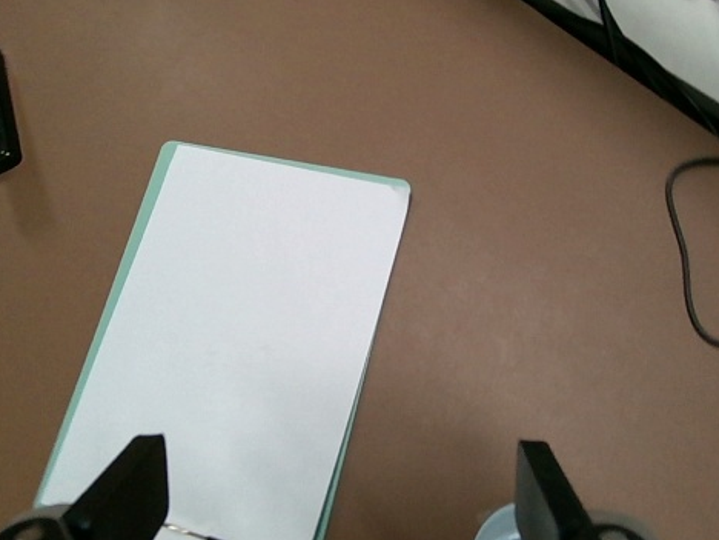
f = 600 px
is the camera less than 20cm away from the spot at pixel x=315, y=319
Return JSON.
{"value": false}

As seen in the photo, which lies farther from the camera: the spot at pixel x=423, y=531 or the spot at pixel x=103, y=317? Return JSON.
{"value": "spot at pixel x=103, y=317"}

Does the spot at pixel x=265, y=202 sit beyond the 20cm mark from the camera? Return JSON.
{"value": true}

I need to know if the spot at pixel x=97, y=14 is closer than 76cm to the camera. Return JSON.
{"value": true}

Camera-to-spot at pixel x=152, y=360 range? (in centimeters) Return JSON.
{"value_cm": 46.8}

